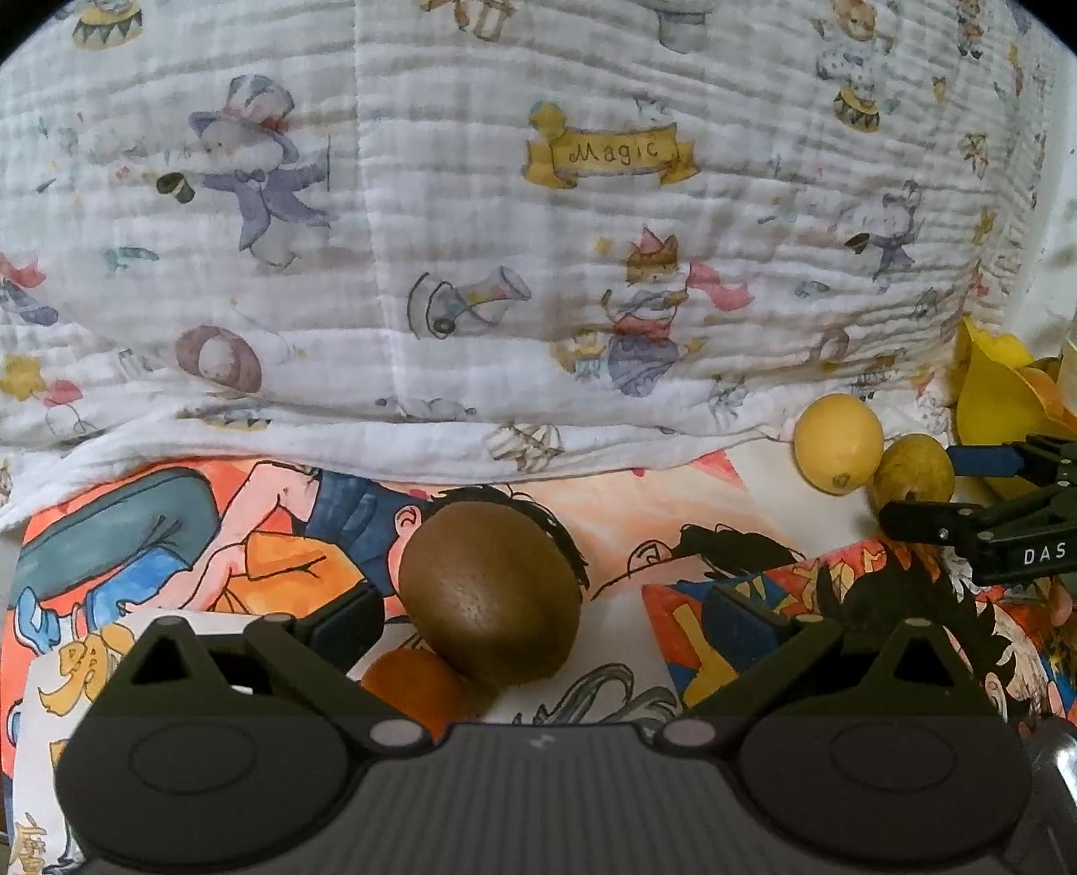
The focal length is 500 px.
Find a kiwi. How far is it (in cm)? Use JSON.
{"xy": [490, 591], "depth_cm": 14.3}
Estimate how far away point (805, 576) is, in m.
0.21
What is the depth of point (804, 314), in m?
0.23
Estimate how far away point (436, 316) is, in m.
0.18
